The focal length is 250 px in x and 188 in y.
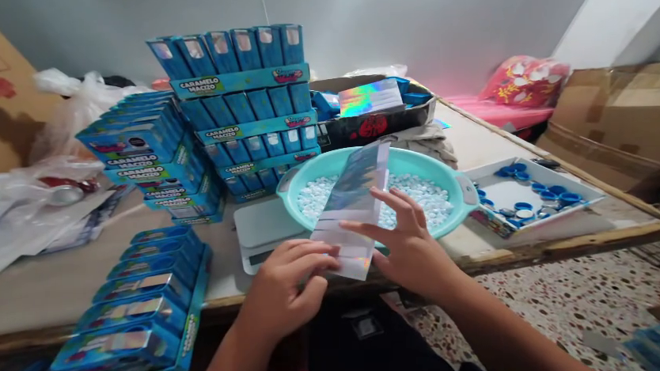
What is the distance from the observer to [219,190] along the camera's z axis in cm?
55.1

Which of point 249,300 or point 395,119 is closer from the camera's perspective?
point 249,300

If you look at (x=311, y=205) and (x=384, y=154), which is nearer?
(x=384, y=154)

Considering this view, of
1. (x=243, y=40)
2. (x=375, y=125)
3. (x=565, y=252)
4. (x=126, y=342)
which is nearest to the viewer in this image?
(x=126, y=342)

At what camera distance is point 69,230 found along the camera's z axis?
0.504 meters

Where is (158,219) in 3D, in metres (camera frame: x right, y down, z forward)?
(-0.388, 0.102, 0.564)

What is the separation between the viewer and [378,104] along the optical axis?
674 millimetres

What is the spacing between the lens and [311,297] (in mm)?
256

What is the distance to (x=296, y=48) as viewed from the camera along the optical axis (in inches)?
14.65

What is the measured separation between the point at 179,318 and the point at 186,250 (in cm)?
10.9

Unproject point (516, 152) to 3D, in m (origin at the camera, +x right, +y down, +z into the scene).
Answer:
(0.484, -0.114, 0.665)

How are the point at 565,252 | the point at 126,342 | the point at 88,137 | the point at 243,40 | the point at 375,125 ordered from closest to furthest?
the point at 126,342 < the point at 88,137 < the point at 243,40 < the point at 565,252 < the point at 375,125

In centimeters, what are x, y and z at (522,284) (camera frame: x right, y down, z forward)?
(80.3, 54.3, 110.5)

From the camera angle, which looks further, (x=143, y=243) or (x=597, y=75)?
(x=597, y=75)

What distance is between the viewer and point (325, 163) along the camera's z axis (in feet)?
1.760

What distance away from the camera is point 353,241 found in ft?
1.062

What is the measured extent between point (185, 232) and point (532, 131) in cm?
167.6

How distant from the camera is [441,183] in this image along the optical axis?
478mm

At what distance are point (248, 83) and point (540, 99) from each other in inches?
60.14

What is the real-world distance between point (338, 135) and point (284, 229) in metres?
0.325

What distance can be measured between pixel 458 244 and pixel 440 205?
103 mm

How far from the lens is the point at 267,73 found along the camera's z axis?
1.249ft

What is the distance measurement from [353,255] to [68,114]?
2.883 feet
